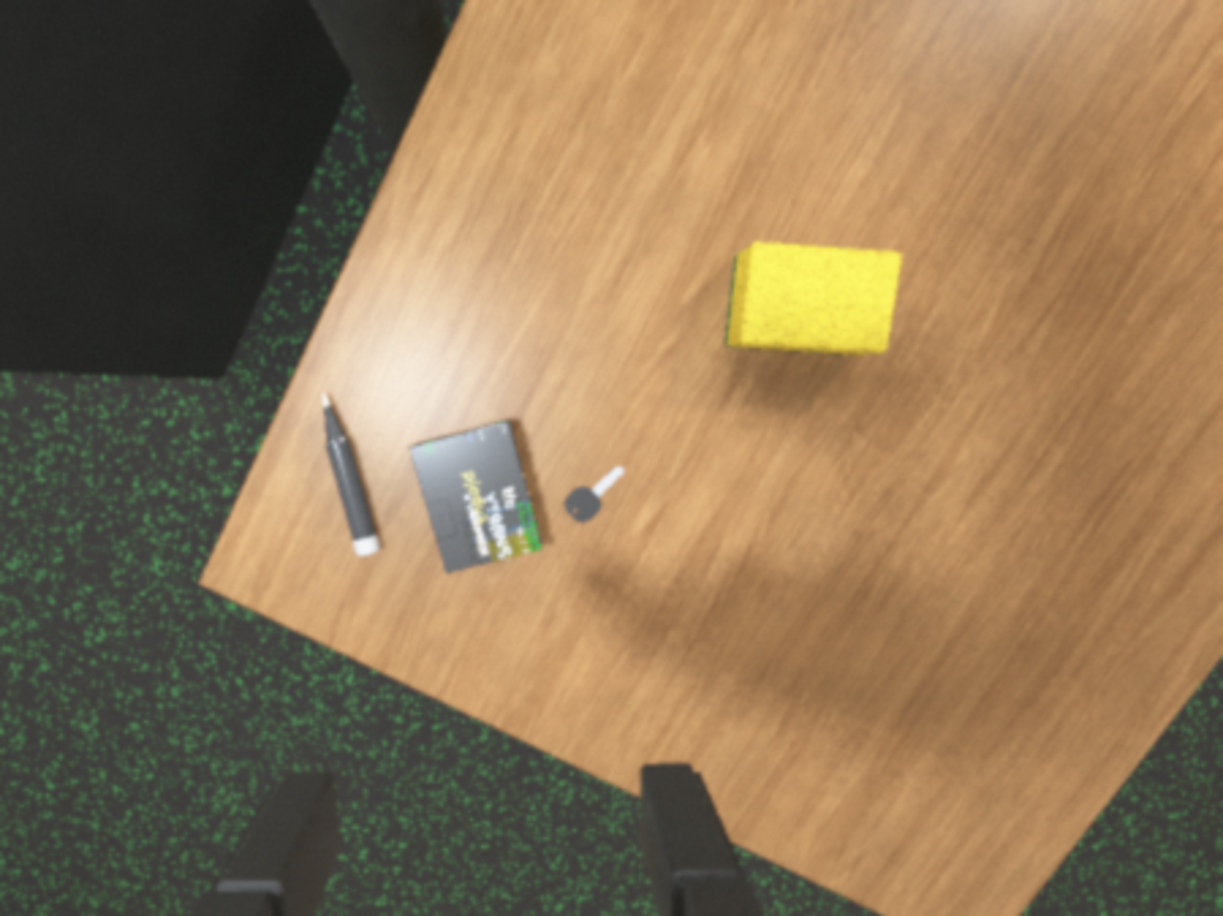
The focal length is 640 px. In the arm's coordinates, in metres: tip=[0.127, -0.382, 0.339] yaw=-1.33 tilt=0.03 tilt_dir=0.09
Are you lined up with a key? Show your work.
Key: pixel (588, 498)
Spot straight below the gripper: (511, 524)
Offset right in the picture ≈ 0.056 m
Offset up in the picture ≈ 0.010 m
Picture right, in the arm's axes = (cos(yaw), sin(yaw)) = (cos(-1.33), sin(-1.33)) = (0.238, -0.971)
Picture up, in the arm's axes = (-sin(yaw), cos(yaw)) = (0.971, 0.238)
Move = offset right × picture right + offset up × picture up = 0.056 × (0.238, -0.971) + 0.010 × (0.971, 0.238) = (0.023, -0.052) m
New position = tip + move = (0.127, -0.382) + (0.023, -0.052) = (0.150, -0.434) m
Length of the move = √(0.023² + (-0.052)²) = 0.057 m
Lined up (within 0.02 m)? 0.057 ≥ 0.02, so no
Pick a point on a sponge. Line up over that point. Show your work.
Sponge: pixel (811, 300)
Spot straight below the gripper: (511, 524)
Offset right in the picture ≈ 0.193 m
Offset up in the picture ≈ 0.140 m
Picture right, in the arm's axes = (cos(yaw), sin(yaw)) = (cos(-1.33), sin(-1.33)) = (0.238, -0.971)
Picture up, in the arm's axes = (-sin(yaw), cos(yaw)) = (0.971, 0.238)
Move = offset right × picture right + offset up × picture up = 0.193 × (0.238, -0.971) + 0.140 × (0.971, 0.238) = (0.182, -0.154) m
New position = tip + move = (0.127, -0.382) + (0.182, -0.154) = (0.309, -0.536) m
Length of the move = √(0.182² + (-0.154)²) = 0.238 m
Lined up before moving (within 0.02 m)? 0.238 ≥ 0.02, so no
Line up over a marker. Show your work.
Marker: pixel (349, 485)
Spot straight below the gripper: (511, 524)
Offset right in the picture ≈ -0.112 m
Offset up in the picture ≈ 0.025 m
Picture right, in the arm's axes = (cos(yaw), sin(yaw)) = (cos(-1.33), sin(-1.33)) = (0.238, -0.971)
Picture up, in the arm's axes = (-sin(yaw), cos(yaw)) = (0.971, 0.238)
Move = offset right × picture right + offset up × picture up = -0.112 × (0.238, -0.971) + 0.025 × (0.971, 0.238) = (-0.002, 0.115) m
New position = tip + move = (0.127, -0.382) + (-0.002, 0.115) = (0.125, -0.267) m
Length of the move = √((-0.002)² + 0.115²) = 0.115 m
Lined up before moving (within 0.02 m)? 0.115 ≥ 0.02, so no
